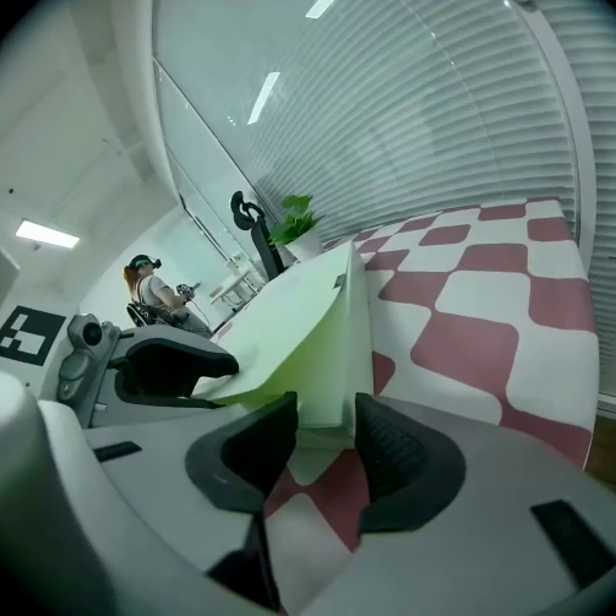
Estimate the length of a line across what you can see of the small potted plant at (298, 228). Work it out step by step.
Physical size ≈ 12.9 cm
Edge pixels: (271, 231), (314, 227)
Size in the image = √((314 - 271)² + (231 - 227)²) = 43 px
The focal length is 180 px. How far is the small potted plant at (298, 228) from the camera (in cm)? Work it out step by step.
Depth = focal length · physical size / size in the image = 180 · 12.9 / 43 = 54.0 cm
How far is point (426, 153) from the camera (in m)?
0.302
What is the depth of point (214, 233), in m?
2.448
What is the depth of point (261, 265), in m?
1.422
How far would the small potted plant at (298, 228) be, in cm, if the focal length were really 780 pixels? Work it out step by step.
Depth = focal length · physical size / size in the image = 780 · 12.9 / 43 = 234.0 cm
